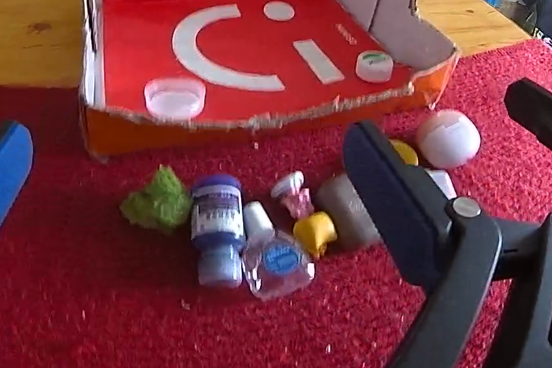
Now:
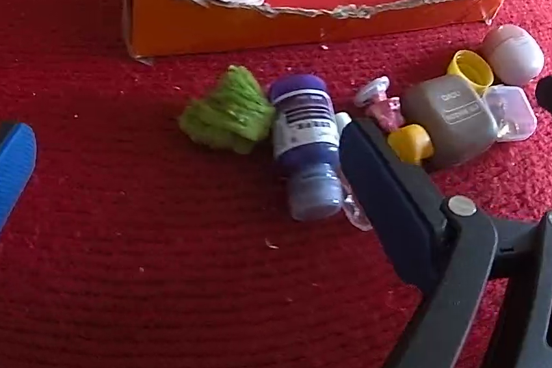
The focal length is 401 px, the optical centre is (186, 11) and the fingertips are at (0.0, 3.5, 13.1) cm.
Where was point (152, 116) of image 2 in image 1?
[100, 205]
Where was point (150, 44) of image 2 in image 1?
[102, 148]
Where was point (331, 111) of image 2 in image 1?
[240, 205]
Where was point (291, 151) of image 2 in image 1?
[200, 236]
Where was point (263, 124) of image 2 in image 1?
[182, 213]
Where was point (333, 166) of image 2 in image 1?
[235, 248]
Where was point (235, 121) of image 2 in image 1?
[158, 211]
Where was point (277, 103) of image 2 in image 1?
[194, 197]
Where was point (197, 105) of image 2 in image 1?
[133, 198]
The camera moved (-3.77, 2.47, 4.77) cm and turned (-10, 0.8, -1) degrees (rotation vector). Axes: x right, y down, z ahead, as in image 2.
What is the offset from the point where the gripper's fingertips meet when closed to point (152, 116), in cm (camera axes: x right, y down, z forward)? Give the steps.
Match in image 1: (100, 205)
Lens distortion: too large to triangulate
Depth ≈ 17.6 cm
Right of the camera ≈ -1.5 cm
Down from the camera ≈ 4.8 cm
Offset = (right, down, depth) − fingertips = (-1.5, 4.8, 17.6) − (0.0, 3.5, 13.1) = (-1.5, 1.3, 4.5) cm
Between the fingers? no
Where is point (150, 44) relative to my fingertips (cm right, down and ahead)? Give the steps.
Match in image 1: (102, 148)
Lens distortion: too large to triangulate
Depth ≈ 19.5 cm
Right of the camera = (x − centre x) × depth ÷ focal length = (150 − 186) × 19.5 ÷ 401 = -1.8 cm
Down from the camera = (y − centre y) × depth ÷ focal length = (44 − 11) × 19.5 ÷ 401 = 1.6 cm
Offset = (right, down, depth) − fingertips = (-1.8, 1.6, 19.5) − (0.0, 3.5, 13.1) = (-1.8, -1.9, 6.4) cm
Between the fingers? no
